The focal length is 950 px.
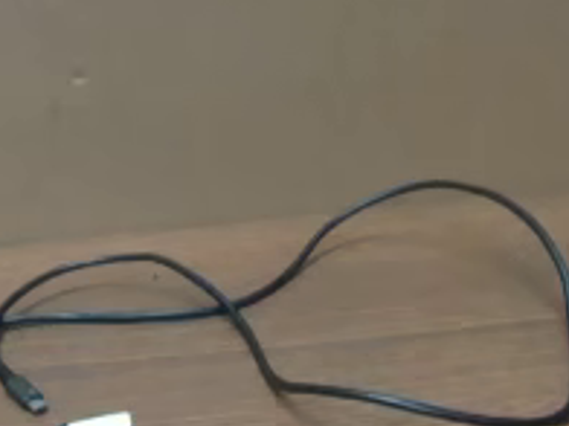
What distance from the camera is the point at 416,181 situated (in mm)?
660

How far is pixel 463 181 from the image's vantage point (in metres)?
0.666

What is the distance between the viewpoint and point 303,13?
603 millimetres

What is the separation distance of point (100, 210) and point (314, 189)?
0.476ft

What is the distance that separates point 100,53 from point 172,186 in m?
0.100

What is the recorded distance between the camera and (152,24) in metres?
0.585

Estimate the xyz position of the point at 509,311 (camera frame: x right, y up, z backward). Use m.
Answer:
(0.118, -0.053, -0.517)

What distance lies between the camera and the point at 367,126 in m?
0.637

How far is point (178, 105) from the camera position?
608mm

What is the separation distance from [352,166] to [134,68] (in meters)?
0.161

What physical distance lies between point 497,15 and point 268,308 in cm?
25.2

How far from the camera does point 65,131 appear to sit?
1.963 ft

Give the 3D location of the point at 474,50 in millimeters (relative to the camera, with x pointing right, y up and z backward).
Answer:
(121, 104, -634)

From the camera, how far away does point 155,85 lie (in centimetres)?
59.9

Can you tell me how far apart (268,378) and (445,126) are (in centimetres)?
26.1

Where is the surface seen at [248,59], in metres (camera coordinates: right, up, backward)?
(-0.025, 0.097, -0.606)

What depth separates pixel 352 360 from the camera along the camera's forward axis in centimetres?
47.5

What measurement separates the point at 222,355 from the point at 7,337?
0.399ft
